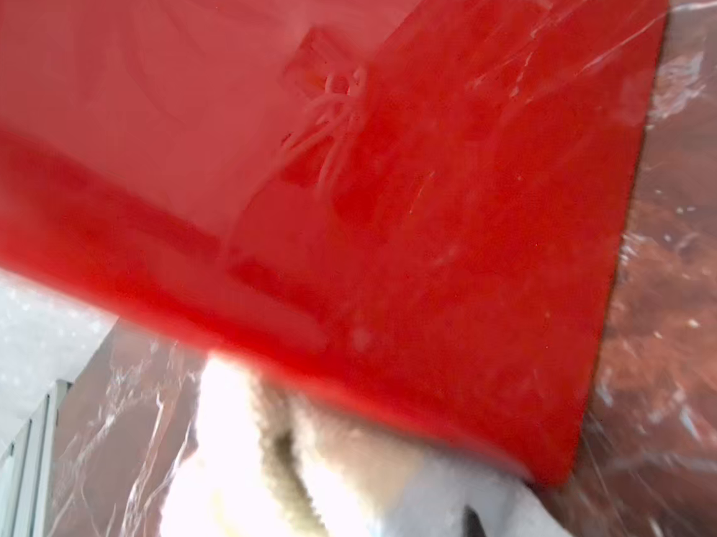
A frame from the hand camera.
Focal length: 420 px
distance camera pixel (681, 376)
Answer in centimetres.
9.4
Who is nearer to the camera, pixel (521, 128) or pixel (339, 168)?
pixel (339, 168)
What's the range from the camera to pixel (660, 135) in centimetres?
12.8
